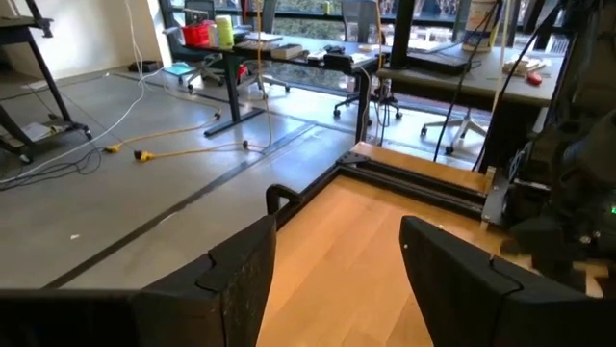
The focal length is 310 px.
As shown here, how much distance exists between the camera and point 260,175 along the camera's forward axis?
7.744 feet

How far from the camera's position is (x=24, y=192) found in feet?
7.303

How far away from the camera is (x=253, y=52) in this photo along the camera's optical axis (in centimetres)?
216.9

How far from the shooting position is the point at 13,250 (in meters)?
1.741

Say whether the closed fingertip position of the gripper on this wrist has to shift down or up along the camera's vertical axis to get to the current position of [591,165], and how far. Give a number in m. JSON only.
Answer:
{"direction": "up", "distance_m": 0.031}

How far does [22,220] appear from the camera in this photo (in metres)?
1.959

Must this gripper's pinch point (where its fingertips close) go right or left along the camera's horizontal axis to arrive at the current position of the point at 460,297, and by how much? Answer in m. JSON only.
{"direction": "right", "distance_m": 0.027}

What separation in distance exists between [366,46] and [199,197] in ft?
5.178

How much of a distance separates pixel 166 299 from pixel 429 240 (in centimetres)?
7.4

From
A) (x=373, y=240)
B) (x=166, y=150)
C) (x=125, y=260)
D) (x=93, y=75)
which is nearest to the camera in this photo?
(x=373, y=240)

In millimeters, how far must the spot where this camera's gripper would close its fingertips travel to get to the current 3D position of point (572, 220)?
336

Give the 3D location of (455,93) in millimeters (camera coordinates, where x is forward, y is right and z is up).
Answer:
(795, 371, 215)

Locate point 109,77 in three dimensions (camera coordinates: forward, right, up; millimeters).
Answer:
(4684, -3059, 1503)

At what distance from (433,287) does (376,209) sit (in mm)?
523

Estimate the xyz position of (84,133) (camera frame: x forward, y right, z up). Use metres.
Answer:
(3.023, -2.220, 0.424)

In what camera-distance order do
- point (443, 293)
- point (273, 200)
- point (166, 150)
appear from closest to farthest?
1. point (443, 293)
2. point (273, 200)
3. point (166, 150)

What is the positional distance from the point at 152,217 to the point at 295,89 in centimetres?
264.5

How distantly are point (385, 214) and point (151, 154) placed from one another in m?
2.542

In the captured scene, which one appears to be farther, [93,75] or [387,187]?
[93,75]

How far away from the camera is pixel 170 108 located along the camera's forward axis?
141.77 inches

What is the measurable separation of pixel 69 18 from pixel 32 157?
232.1 cm

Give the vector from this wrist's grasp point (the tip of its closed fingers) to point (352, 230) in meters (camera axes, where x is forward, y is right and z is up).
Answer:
(0.445, 0.064, -0.077)

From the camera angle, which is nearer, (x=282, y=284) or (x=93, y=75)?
(x=282, y=284)

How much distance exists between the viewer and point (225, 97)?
3.857 metres

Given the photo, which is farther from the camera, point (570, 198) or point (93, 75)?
point (93, 75)

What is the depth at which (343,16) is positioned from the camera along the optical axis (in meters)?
3.141

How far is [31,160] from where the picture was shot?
2.557m
